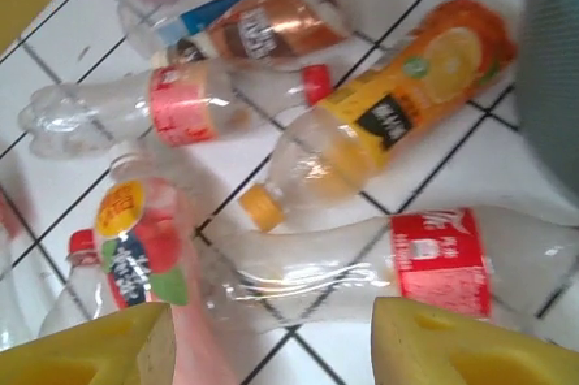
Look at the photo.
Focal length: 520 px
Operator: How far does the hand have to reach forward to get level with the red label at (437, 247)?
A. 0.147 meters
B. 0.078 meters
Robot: A.
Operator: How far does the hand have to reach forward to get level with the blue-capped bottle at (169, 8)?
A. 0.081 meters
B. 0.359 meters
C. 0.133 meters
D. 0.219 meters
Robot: B.
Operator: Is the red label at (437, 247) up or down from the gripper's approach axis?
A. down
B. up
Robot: A.
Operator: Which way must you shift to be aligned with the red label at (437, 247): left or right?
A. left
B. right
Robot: B.
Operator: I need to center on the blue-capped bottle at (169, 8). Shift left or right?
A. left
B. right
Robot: A.
